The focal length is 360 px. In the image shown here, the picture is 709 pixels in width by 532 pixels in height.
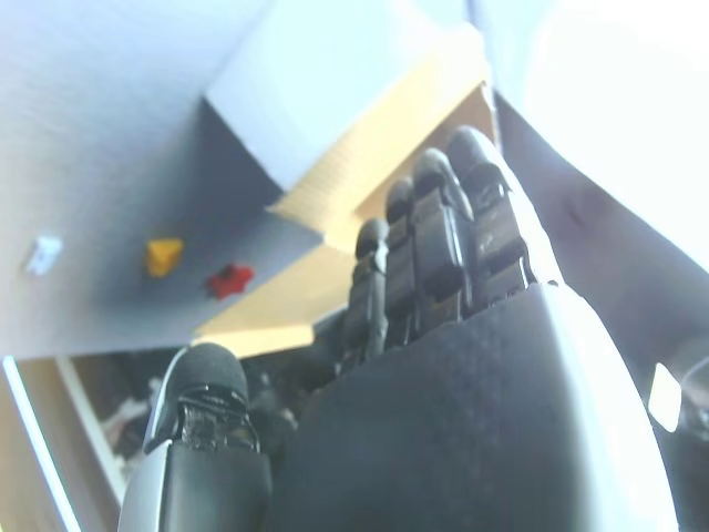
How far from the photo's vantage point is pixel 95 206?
0.994 ft

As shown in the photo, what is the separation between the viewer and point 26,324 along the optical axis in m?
0.347

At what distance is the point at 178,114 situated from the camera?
0.949 feet

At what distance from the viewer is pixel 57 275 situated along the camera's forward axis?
0.328 meters

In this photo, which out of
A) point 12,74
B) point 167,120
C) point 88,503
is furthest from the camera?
point 88,503

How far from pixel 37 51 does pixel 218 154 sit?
0.146m

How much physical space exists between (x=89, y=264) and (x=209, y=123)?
0.179m

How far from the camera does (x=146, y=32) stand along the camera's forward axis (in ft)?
0.767

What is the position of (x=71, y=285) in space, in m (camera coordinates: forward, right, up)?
(0.348, -0.297, -0.002)

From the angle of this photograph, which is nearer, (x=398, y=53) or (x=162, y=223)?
(x=398, y=53)

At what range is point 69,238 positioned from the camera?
309 mm

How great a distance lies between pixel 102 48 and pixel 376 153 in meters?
0.186

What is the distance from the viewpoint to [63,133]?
0.810 ft

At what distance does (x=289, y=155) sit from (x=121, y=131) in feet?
0.447

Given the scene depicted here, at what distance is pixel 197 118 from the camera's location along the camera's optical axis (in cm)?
30.2

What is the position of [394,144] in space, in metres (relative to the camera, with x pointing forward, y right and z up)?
(0.220, 0.009, 0.083)

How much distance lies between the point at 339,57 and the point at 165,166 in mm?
183

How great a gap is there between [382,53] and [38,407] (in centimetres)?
71.9

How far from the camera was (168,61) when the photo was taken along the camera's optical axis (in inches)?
10.05

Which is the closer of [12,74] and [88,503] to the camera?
[12,74]

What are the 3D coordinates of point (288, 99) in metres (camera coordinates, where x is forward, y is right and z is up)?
(0.254, -0.063, 0.128)

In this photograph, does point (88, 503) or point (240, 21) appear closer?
point (240, 21)

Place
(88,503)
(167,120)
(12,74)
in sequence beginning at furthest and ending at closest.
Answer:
1. (88,503)
2. (167,120)
3. (12,74)
